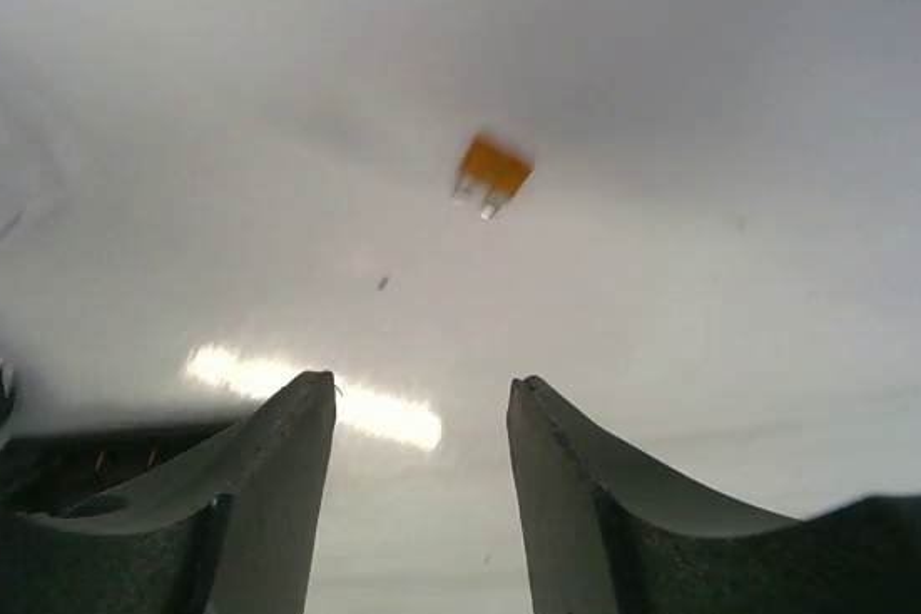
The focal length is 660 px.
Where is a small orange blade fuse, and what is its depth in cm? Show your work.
Position in the image: (493, 173)
Edge pixels: (462, 159), (515, 194)
Size in the image = sqrt((515 - 462)^2 + (194 - 159)^2) = 64 px
Actual size: about 1.9 cm
Depth = focal length * actual size / size in the image = 660 * 1.9 / 64 = 19.6 cm
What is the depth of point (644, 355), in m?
0.216
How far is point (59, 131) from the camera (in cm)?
18.9
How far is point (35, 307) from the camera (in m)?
0.211
